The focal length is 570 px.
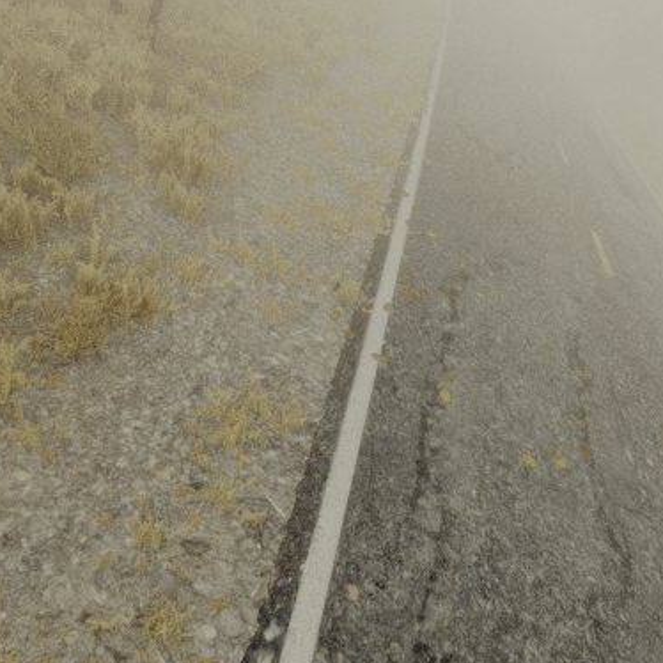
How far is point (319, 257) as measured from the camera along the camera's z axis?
620cm

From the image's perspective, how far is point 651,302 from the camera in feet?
28.4

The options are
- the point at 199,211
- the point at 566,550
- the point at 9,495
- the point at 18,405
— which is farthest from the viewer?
the point at 199,211

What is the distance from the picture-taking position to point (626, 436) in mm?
5770

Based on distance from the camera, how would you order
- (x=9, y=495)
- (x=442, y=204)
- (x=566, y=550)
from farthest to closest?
(x=442, y=204) → (x=566, y=550) → (x=9, y=495)

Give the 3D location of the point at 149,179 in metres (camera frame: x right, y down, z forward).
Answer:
(-1.76, -1.54, 5.81)

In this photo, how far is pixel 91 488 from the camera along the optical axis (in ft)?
12.2

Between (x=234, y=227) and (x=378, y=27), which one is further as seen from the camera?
(x=378, y=27)

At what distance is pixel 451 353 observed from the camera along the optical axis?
18.5 ft

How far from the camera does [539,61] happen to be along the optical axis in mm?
22871

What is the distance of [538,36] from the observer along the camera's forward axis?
3043 cm

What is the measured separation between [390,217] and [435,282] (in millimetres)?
1315

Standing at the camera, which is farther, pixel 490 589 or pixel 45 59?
pixel 45 59

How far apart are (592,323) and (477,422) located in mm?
3210

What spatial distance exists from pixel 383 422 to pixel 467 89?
11.6 meters

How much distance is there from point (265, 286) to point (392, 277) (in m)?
1.48

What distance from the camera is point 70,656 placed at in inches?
125

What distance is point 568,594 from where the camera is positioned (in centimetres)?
418

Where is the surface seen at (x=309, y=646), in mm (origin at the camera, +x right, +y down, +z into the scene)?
(-83, 1682, 3427)

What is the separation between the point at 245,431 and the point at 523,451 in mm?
2448

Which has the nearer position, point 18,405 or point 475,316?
point 18,405
